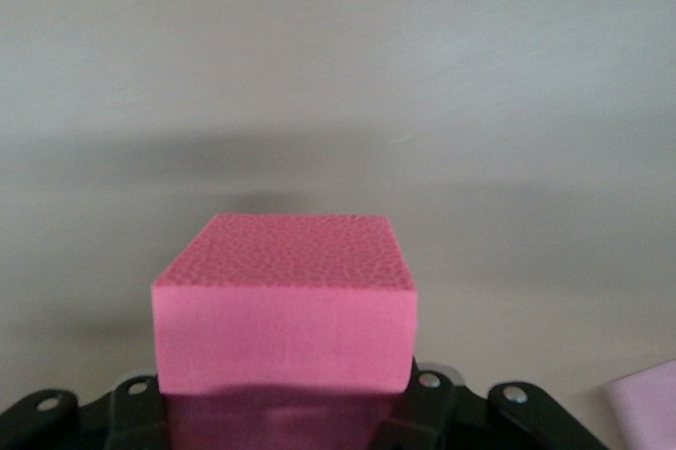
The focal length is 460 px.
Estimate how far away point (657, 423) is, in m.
0.293
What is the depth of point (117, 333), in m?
0.306
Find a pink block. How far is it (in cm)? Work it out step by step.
Location: (272, 299)
Edges: (153, 304), (416, 303)
Span in pixels = sqrt((416 - 153)^2 + (304 - 303)^2) = 263 px
Physical span ≈ 5.9 cm
Depth = focal length * physical span / span in pixels = 460 * 5.9 / 263 = 10.3 cm
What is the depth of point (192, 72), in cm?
28.2
